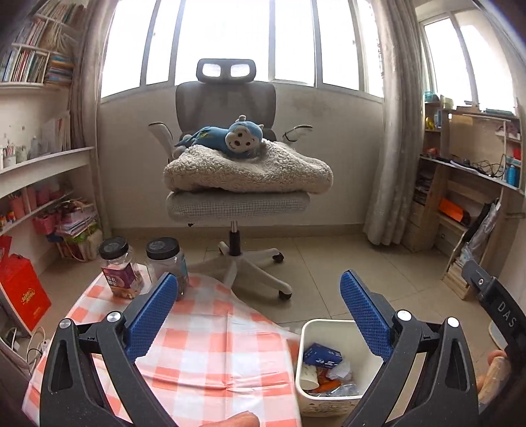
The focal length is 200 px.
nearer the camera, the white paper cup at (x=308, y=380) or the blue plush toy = The white paper cup
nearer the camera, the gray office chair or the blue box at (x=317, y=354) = The blue box
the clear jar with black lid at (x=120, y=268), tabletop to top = 16.6 centimetres
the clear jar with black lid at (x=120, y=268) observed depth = 43.5 centimetres
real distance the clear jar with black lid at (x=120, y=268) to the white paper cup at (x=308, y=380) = 58.3 centimetres
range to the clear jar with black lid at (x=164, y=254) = 46.0 centimetres
